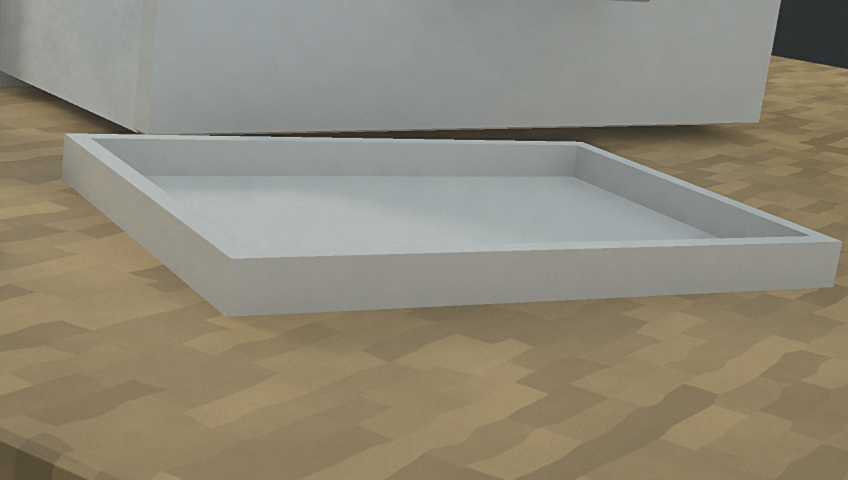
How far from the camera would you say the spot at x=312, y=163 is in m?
0.601 m

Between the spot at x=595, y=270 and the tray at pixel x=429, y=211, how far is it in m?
0.100 m

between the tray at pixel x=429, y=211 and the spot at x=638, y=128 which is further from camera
the spot at x=638, y=128

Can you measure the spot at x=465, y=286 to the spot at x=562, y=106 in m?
0.304 m

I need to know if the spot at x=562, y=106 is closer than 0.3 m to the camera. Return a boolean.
false

